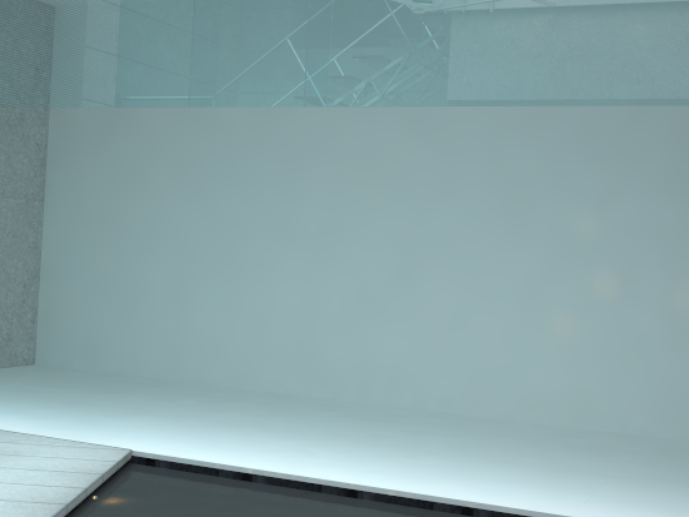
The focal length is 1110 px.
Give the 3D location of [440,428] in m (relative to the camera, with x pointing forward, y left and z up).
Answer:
(6.24, -0.54, -0.95)

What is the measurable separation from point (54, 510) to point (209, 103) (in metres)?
1.94

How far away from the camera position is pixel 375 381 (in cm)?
707

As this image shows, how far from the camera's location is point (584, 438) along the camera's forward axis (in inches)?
243

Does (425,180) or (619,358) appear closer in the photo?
(619,358)

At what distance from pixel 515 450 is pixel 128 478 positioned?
6.66 feet

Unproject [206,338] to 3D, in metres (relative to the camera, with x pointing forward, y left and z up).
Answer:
(7.57, 0.94, -0.55)

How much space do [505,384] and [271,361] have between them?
62.7 inches

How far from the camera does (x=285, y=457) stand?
5115 mm

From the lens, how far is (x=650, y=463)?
5.51 m

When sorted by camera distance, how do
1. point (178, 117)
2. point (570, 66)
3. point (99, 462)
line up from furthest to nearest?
point (178, 117) > point (99, 462) > point (570, 66)

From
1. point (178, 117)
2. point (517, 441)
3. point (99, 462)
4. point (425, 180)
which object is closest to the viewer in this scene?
point (99, 462)

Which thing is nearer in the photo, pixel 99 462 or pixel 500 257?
pixel 99 462

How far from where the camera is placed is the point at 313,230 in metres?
7.26

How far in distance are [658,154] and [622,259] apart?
64 cm

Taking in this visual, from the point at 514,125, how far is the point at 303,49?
7.59 ft

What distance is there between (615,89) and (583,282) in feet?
8.14

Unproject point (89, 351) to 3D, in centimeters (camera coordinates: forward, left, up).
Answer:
(796, 184, -67)

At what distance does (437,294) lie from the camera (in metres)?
6.92

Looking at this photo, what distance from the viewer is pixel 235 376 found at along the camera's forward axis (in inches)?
294

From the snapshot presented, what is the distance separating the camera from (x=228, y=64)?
16.1ft

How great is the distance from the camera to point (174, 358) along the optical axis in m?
7.67

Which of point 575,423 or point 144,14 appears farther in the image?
point 575,423
